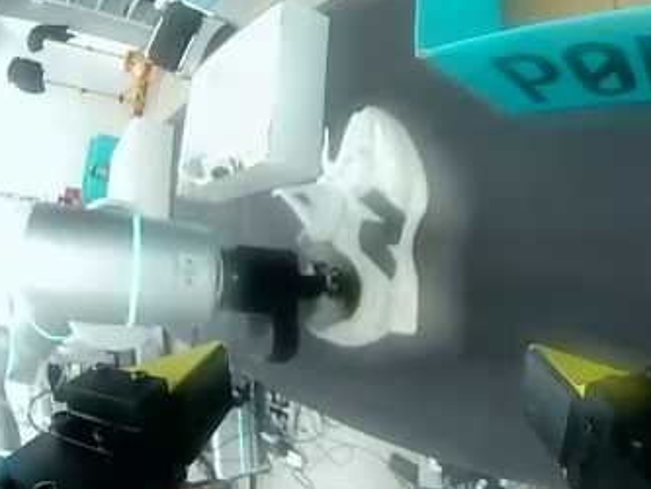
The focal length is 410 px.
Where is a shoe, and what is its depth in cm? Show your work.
Location: (362, 212)
Endpoints: (340, 145), (387, 333)
Apparent size = √((387 − 340)² + (333 − 145)²) = 194 px
Actual size ≈ 22.9 cm
Depth = focal length × actual size / apparent size = 410 × 22.9 / 194 = 48.4 cm
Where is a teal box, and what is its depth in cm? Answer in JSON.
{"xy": [587, 59], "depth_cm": 27.0}
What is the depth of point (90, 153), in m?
1.596
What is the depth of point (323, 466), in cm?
163.6
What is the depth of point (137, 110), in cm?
415.4
